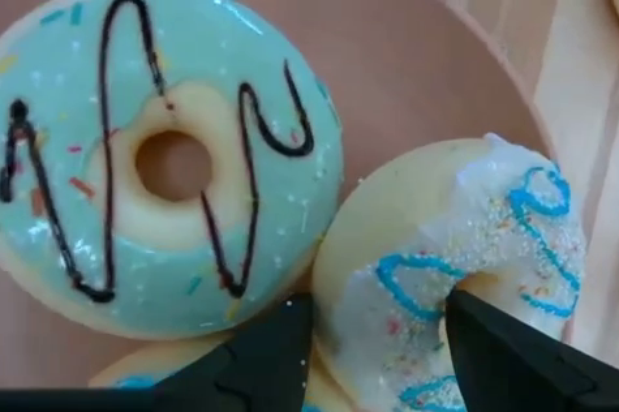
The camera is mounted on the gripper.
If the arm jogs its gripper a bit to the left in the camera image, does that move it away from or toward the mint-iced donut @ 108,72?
Toward

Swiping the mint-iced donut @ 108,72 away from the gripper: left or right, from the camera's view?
Left

